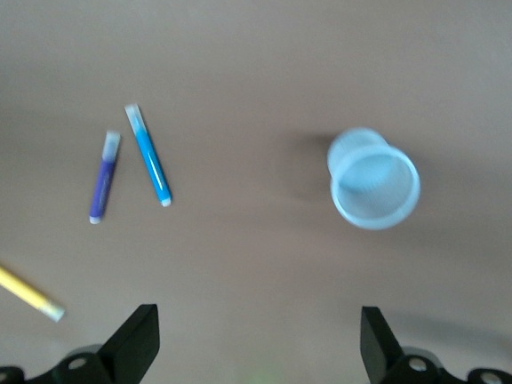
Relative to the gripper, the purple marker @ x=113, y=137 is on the left.
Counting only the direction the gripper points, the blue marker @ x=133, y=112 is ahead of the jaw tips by 27.9 centimeters.
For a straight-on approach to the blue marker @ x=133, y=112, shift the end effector 17.6 centimeters left and 12.5 centimeters up.
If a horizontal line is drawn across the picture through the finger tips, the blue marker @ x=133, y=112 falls above it.
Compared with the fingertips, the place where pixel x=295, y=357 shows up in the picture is lower.
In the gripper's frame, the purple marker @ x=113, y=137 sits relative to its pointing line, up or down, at 9.4 centimeters up.
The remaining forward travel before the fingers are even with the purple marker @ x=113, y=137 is 28.7 centimeters.
